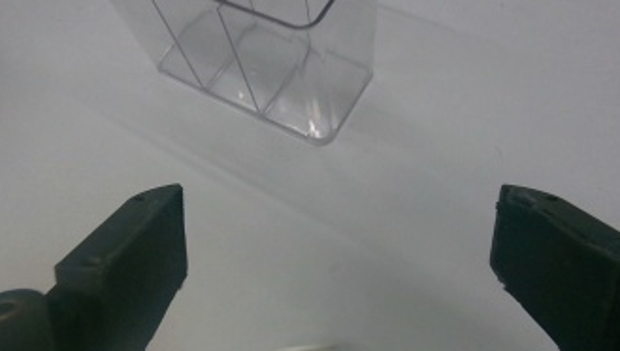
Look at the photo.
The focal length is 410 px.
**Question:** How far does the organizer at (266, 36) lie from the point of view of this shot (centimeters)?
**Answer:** Depth: 15.5 centimeters.

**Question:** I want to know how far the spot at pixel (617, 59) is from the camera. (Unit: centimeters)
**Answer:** Somewhere near 22.4 centimeters.

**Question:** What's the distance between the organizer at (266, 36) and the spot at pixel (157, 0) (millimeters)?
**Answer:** Estimated: 59 millimeters.

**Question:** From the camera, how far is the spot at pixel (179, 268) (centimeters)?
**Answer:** Maybe 9.4 centimeters.

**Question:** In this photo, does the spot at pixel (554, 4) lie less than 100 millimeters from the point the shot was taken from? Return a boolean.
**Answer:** false

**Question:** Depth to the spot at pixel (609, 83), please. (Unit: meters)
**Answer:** Roughly 0.218 meters.

